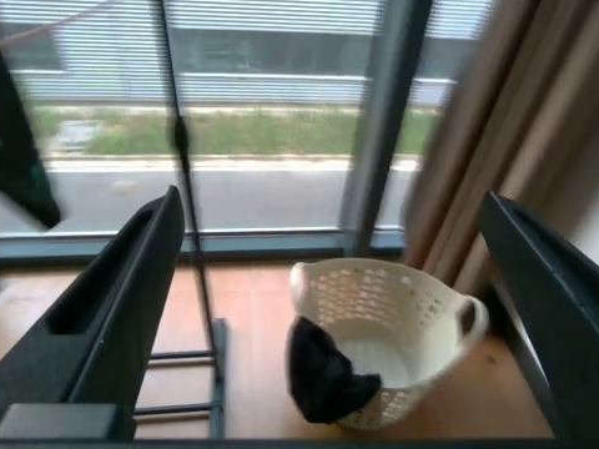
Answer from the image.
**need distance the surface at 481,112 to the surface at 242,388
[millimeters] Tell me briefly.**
Straight-line distance, the surface at 481,112 to the surface at 242,388: 1007 millimeters.

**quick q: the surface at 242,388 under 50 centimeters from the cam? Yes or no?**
No

